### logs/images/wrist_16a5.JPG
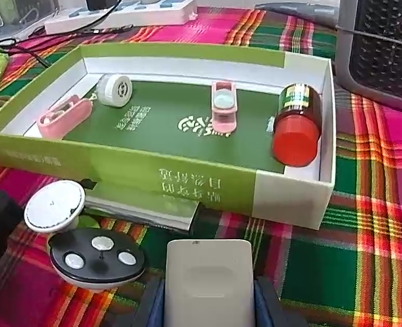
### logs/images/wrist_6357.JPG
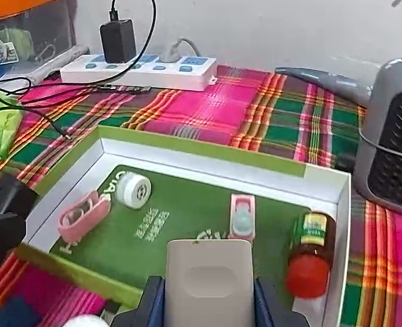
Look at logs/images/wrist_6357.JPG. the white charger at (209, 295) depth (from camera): 10.3 cm
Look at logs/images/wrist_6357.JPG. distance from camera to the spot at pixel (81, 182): 29.2 cm
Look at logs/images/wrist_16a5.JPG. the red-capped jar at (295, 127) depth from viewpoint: 18.0 cm
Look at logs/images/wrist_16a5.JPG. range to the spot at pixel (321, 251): 15.1 cm
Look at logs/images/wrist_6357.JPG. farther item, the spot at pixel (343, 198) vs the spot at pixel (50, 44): the spot at pixel (50, 44)
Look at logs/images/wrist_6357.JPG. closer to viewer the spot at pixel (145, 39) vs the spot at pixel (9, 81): the spot at pixel (9, 81)
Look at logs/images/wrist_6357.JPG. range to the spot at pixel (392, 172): 22.7 cm
